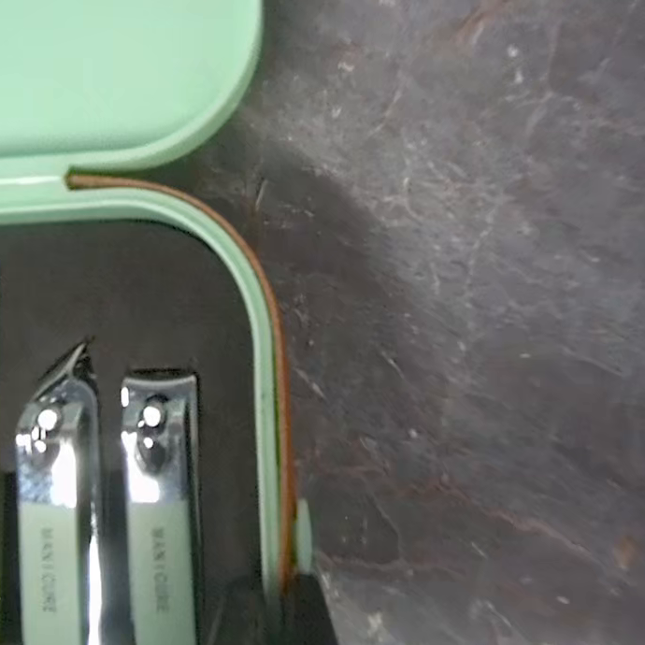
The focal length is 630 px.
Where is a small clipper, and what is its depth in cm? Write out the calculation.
Position in the image: (59, 423)
Endpoints: (18, 545), (98, 543)
Apparent size = √((98 − 18)² + (545 − 543)²) = 80 px
Real size ≈ 1.3 cm
Depth = focal length × real size ÷ apparent size = 630 × 1.3 ÷ 80 = 10.2 cm
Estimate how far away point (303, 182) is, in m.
0.127
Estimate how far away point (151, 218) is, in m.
0.113
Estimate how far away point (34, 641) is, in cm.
10.5
